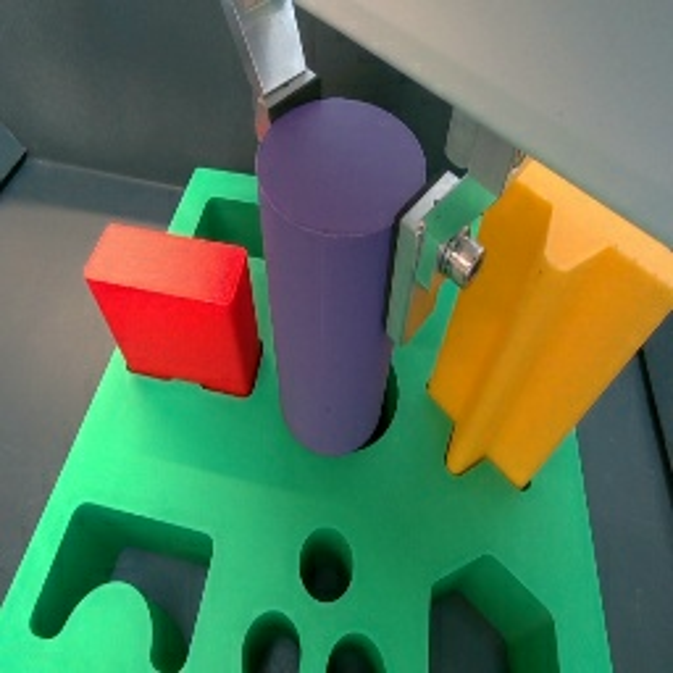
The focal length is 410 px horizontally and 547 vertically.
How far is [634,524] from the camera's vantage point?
0.741ft

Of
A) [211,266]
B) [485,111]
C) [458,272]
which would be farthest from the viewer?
[211,266]

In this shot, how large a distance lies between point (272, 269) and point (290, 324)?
15mm

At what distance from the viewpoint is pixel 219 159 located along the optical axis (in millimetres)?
324

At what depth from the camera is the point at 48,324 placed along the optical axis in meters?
0.274

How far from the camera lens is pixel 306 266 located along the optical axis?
0.114m

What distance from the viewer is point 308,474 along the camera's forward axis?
182 millimetres

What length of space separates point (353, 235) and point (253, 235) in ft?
0.624

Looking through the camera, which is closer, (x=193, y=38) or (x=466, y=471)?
(x=466, y=471)

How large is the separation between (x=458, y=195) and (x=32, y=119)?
1.250 feet

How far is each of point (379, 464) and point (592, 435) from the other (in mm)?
154

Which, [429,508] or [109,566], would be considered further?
[109,566]

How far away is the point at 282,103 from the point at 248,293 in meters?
0.066

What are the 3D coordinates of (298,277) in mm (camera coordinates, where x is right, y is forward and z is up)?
(-9, 118, 13)

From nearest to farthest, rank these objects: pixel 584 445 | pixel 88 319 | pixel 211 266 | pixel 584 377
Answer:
pixel 584 377
pixel 211 266
pixel 584 445
pixel 88 319

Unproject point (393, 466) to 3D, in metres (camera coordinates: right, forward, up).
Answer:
(0.029, 0.185, -0.044)

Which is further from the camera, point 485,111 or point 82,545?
point 82,545

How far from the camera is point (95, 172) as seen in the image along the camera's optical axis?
348 mm

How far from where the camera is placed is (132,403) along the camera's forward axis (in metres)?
0.195

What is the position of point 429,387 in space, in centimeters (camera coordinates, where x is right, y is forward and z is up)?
(4.9, 20.0, -1.9)

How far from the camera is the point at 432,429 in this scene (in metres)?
0.194

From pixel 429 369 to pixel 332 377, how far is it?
81mm

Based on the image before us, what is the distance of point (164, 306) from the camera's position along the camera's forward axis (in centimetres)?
16.5
